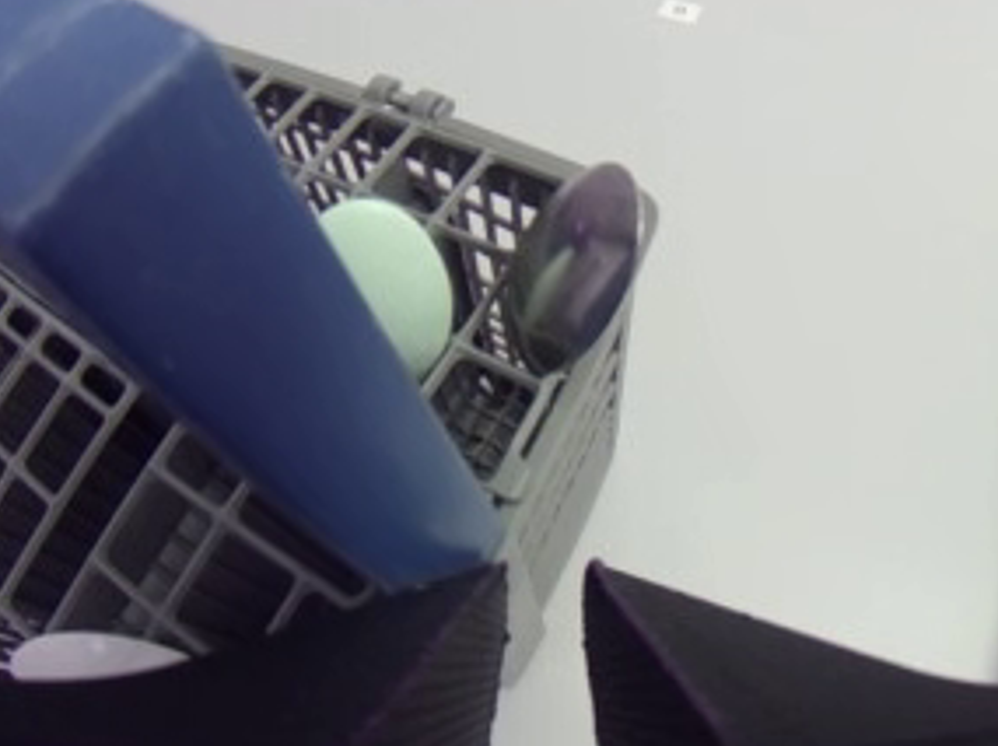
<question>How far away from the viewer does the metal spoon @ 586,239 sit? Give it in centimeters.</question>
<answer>roughly 10.8 centimeters</answer>
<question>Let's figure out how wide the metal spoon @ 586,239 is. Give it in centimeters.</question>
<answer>roughly 1.7 centimeters</answer>
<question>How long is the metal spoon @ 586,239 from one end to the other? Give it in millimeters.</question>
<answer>roughly 30 millimeters</answer>
